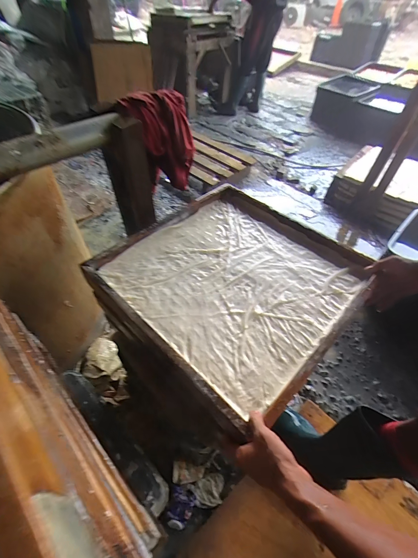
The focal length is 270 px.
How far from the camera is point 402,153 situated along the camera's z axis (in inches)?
59.59

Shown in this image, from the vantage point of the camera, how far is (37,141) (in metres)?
0.560

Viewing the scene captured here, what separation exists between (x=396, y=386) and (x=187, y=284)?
96.7cm

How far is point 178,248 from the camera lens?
2.334ft

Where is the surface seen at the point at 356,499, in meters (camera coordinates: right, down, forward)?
(0.436, 0.649, 0.802)

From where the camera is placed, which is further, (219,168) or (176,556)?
(219,168)

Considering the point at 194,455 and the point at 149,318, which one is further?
the point at 194,455

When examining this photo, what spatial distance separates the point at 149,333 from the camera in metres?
0.519

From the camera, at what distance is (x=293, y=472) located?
345 mm

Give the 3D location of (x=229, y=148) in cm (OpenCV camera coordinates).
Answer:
(20.3, -126.7, 263.6)

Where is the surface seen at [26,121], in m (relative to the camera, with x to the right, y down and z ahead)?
(-0.545, -0.471, 0.812)

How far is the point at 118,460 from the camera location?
618 millimetres

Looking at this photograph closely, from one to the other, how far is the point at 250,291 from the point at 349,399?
721mm

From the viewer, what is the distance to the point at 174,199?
1858 millimetres

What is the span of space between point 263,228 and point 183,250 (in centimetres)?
24.2

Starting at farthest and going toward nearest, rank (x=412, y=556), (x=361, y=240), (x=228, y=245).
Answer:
(x=361, y=240), (x=228, y=245), (x=412, y=556)

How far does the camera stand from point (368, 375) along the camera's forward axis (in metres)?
1.079

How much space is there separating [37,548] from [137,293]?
516 millimetres

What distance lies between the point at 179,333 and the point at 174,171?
20.27 inches

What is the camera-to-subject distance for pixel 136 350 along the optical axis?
780 mm

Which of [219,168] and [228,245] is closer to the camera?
[228,245]

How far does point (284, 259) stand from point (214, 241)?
0.614 feet

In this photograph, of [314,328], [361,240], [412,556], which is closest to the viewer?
[412,556]
